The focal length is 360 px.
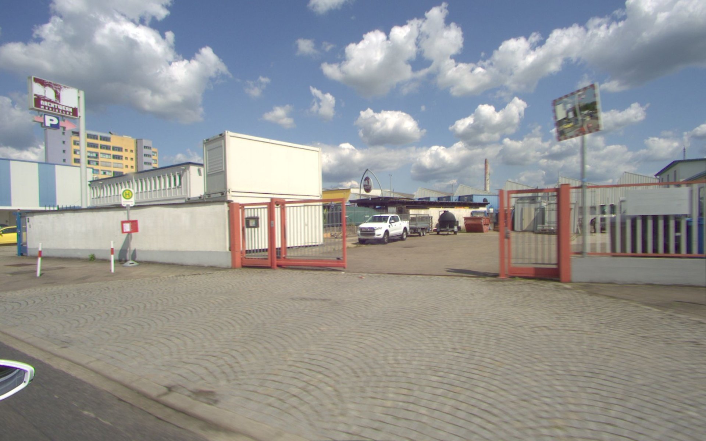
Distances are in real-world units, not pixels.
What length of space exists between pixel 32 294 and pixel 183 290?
3.65 meters

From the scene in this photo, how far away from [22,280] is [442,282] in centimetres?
1186

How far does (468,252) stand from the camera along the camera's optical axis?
53.0 feet

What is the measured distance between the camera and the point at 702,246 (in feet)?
23.3

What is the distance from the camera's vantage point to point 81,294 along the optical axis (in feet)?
27.1

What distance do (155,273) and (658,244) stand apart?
12.7 metres

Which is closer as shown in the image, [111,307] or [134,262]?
[111,307]

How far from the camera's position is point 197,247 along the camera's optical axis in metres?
12.2

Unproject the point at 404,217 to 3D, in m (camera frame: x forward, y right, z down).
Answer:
(29.92, 4.21, -0.79)

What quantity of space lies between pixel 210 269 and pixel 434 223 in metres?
29.0

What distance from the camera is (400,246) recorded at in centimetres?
2091

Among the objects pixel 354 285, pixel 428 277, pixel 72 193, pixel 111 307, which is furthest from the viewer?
pixel 72 193

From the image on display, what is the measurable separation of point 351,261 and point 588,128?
8.16 metres

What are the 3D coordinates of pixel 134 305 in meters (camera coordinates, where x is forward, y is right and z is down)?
(6.98, -4.24, 1.47)

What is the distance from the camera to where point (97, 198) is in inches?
2094

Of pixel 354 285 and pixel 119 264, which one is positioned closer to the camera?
pixel 354 285

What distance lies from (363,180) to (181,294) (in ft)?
129

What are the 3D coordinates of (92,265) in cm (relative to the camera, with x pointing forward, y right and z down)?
(1322, -955, 133)

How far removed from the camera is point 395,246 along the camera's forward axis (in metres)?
21.0

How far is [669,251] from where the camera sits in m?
7.23

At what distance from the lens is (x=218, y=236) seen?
38.6ft

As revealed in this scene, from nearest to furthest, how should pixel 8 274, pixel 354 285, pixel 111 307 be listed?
1. pixel 111 307
2. pixel 354 285
3. pixel 8 274

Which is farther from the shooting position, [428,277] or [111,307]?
[428,277]
